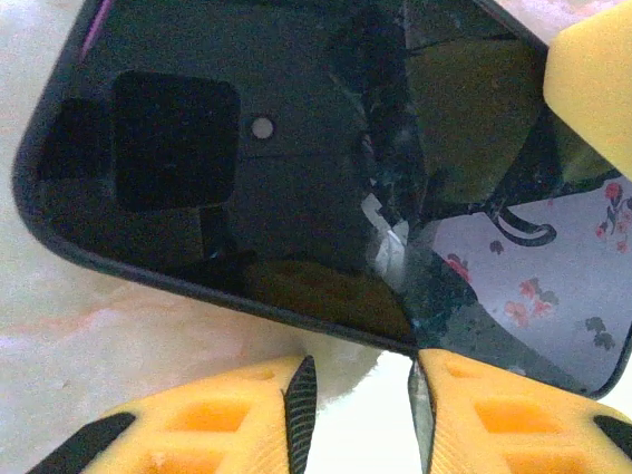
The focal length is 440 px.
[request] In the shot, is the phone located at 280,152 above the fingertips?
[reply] Yes.
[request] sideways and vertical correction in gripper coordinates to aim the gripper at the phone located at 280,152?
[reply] It's 0.6 in left and 1.6 in up in the gripper's frame.
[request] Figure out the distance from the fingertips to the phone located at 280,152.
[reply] About 1.8 in from the phone located at 280,152.
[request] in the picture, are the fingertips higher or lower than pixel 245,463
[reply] In the picture, the fingertips appear higher than pixel 245,463.
